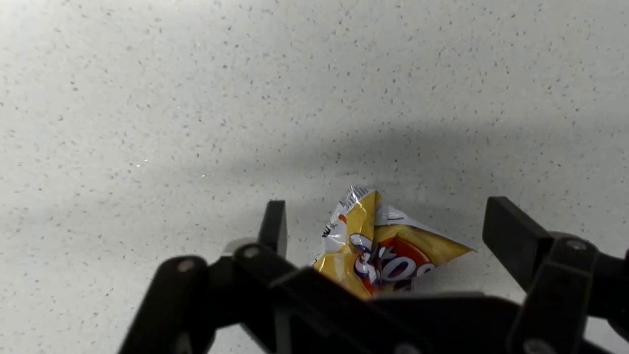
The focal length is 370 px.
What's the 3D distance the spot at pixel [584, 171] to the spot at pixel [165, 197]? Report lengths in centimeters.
33.8 cm

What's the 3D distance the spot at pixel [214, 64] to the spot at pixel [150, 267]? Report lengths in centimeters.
16.5 cm

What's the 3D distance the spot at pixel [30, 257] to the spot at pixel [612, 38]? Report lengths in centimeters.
46.9 cm

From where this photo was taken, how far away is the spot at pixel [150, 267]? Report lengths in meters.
0.293 m

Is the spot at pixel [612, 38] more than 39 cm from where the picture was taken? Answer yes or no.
no

